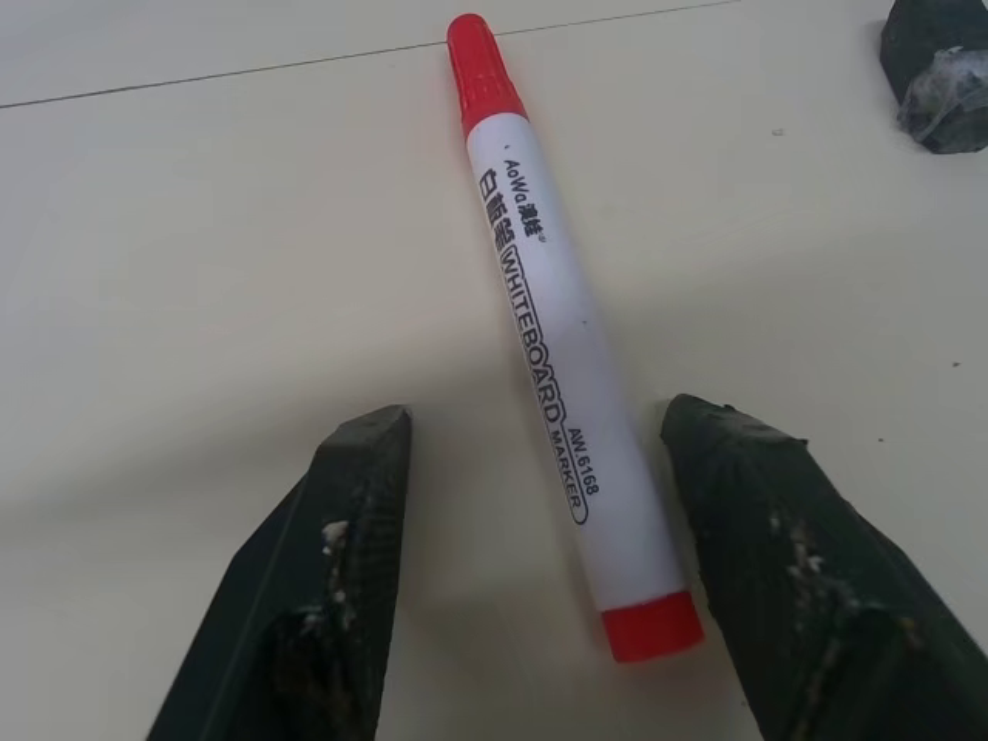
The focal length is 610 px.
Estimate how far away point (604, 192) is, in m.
0.130
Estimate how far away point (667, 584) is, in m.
0.087
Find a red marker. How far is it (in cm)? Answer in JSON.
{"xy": [548, 355], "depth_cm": 10.2}
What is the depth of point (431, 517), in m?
0.101
